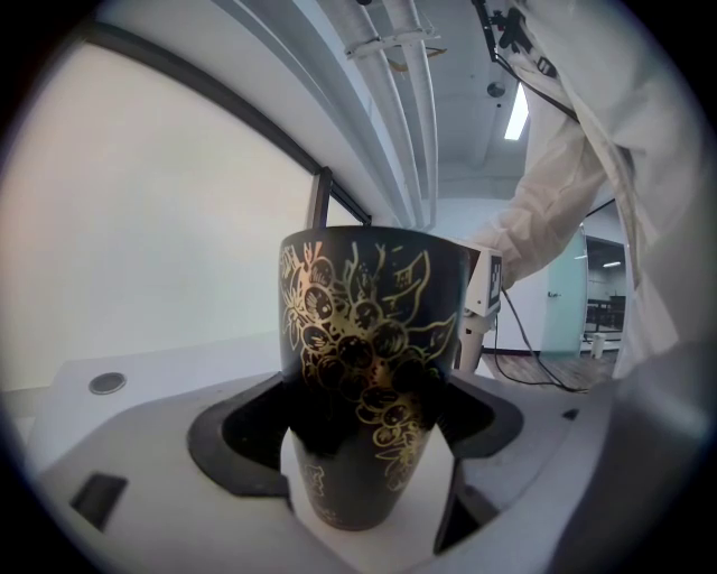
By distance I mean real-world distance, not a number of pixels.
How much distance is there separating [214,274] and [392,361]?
831mm

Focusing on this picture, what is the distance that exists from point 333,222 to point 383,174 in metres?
0.747

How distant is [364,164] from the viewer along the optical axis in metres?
1.227

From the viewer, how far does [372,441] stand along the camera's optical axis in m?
0.072

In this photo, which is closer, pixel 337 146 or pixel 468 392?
pixel 468 392

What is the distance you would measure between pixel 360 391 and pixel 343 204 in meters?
1.857

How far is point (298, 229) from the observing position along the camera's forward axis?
1.089 m

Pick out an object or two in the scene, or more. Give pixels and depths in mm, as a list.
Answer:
- cup (362, 335): 70 mm

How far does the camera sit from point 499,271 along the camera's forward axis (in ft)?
0.478

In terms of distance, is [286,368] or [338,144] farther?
[338,144]

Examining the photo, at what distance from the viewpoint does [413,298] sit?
0.070 m

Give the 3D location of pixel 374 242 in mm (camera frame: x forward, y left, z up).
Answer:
(68, -6, 18)

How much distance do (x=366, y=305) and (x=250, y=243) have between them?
91.8 centimetres

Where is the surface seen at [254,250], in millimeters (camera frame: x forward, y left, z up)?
(782, 551, 191)

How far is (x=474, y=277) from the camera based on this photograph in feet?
0.445

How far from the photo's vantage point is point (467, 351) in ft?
0.536

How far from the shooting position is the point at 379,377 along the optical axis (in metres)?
0.070

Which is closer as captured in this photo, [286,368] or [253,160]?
[286,368]
